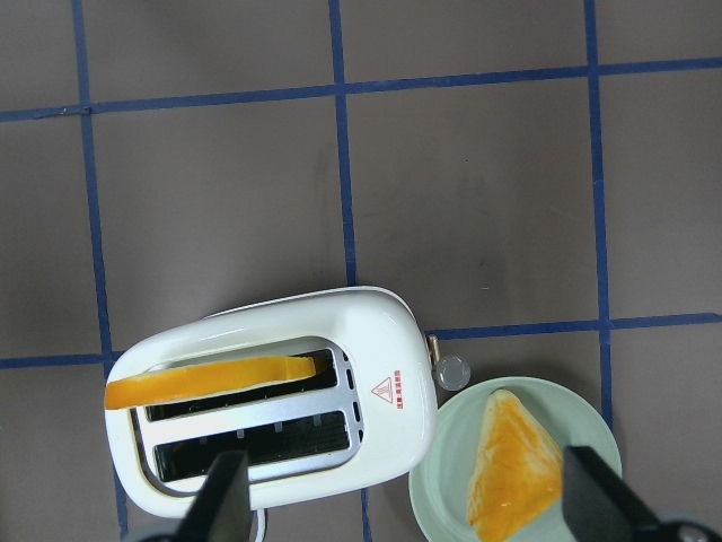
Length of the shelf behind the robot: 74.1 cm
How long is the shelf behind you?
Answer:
The shelf behind me is 74.1 cm long.
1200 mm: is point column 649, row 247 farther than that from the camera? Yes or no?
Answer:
No
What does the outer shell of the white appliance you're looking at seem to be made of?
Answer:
Glossy white plastic
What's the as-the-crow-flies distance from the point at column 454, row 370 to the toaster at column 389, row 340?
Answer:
roughly 53 mm
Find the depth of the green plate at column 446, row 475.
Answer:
Approximately 513 mm.
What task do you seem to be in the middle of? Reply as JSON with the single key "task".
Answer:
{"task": "moving bread-like slices between a toaster and a plate"}
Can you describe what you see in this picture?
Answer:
From above, a white two-slot toaster with a yellow-orange bread-like slice sticking out of one slot sits beside a pale green plate holding a similar piece, on a grey tiled surface with blue lines.
